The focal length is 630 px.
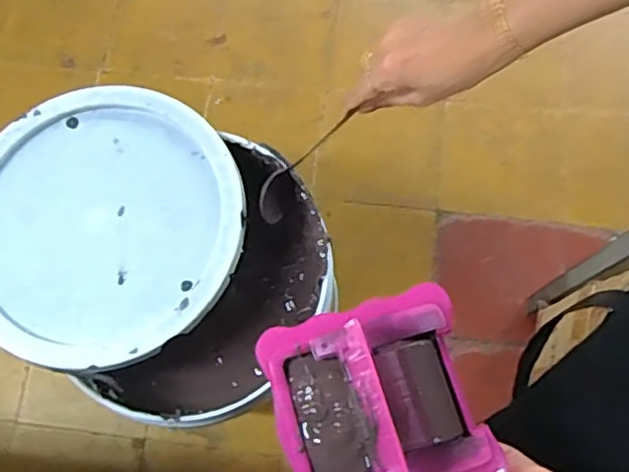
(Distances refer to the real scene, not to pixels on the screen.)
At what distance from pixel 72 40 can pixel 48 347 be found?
26.99 inches

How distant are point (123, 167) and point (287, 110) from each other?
1.453 feet

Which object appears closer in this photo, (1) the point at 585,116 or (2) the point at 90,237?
(2) the point at 90,237

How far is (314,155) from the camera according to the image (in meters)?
1.037

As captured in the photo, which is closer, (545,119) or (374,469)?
(374,469)

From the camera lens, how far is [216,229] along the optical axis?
24.92 inches

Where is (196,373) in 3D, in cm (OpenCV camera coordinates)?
(-13.1, 15.1, 69.6)

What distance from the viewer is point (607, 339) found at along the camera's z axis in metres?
0.441

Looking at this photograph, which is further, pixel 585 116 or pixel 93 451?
pixel 585 116

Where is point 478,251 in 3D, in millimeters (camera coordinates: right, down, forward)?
(254, 24, 990)

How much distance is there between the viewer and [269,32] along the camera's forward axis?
3.650ft

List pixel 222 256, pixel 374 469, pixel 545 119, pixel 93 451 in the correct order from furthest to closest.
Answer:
1. pixel 545 119
2. pixel 93 451
3. pixel 222 256
4. pixel 374 469

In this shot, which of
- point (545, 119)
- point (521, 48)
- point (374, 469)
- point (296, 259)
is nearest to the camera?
point (374, 469)

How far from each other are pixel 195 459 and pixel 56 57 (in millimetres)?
710

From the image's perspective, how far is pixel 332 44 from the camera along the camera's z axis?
1094mm

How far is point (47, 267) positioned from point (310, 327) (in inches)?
15.47

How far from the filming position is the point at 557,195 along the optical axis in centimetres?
101.0

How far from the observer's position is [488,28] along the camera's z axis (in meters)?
0.473

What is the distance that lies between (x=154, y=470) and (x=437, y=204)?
1.931ft

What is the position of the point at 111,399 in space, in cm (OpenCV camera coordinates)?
(-19.6, 15.7, 60.7)

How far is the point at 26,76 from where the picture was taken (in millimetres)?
1078

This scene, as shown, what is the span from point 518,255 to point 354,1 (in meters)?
0.528

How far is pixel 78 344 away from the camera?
600 mm
